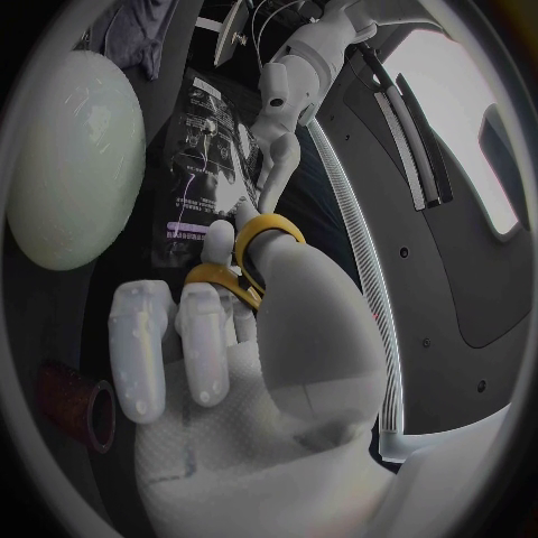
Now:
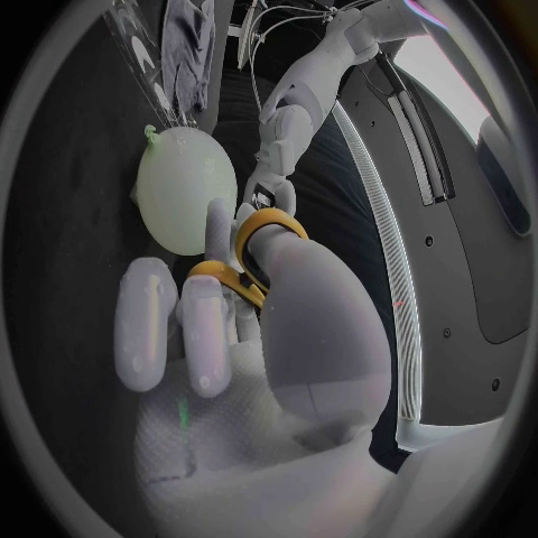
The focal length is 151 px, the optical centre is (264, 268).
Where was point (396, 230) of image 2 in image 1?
[369, 243]
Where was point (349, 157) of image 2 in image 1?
[321, 170]
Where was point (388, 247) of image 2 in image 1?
[361, 260]
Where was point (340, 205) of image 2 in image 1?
[312, 217]
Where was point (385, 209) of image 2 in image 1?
[358, 222]
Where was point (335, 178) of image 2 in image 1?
[307, 189]
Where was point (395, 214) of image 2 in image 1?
[368, 227]
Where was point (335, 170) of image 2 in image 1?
[307, 181]
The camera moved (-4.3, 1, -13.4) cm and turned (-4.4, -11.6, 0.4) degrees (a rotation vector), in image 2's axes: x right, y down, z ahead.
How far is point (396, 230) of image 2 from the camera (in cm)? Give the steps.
Match in image 1: (369, 243)
Lens distortion: too large to triangulate
Depth by eye ≈ 116.2 cm
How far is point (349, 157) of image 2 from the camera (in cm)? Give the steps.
Match in image 1: (321, 170)
Lens distortion: too large to triangulate
Depth by eye ≈ 162.0 cm
